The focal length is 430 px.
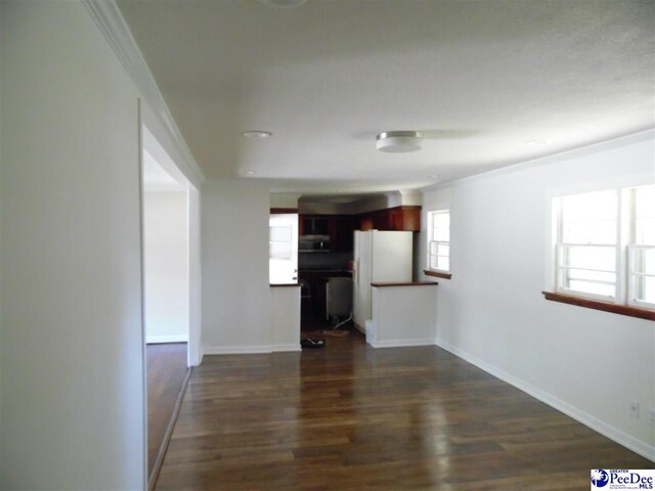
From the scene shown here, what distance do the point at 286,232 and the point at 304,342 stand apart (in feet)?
6.60

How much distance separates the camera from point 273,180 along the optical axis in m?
5.41

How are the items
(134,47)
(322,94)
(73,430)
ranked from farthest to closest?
(322,94)
(134,47)
(73,430)

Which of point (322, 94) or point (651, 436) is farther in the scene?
point (651, 436)

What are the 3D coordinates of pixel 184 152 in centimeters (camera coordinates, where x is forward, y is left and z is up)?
(347, 116, 76)

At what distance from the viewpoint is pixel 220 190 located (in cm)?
551

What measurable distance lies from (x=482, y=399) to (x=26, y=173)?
4122mm

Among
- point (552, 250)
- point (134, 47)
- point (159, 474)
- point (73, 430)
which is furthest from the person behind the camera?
point (552, 250)

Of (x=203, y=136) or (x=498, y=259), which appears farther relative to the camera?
(x=498, y=259)

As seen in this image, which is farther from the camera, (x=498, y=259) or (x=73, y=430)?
(x=498, y=259)

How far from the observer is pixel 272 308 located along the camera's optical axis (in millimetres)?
5699

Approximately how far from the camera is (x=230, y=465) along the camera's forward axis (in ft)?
9.41

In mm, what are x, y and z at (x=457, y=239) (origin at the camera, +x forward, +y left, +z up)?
(5535, -1695, 73)

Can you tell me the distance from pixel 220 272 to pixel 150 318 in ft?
5.04

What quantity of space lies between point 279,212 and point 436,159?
3.83m

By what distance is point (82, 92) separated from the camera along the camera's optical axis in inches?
48.1

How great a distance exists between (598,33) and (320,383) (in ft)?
12.6

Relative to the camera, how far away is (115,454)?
158 centimetres

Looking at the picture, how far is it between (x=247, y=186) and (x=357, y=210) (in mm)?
3944

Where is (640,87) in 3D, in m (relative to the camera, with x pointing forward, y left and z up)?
(2.04, -1.50, 0.76)

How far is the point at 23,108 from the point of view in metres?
0.91

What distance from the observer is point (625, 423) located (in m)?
3.17

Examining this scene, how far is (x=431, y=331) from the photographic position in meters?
6.15
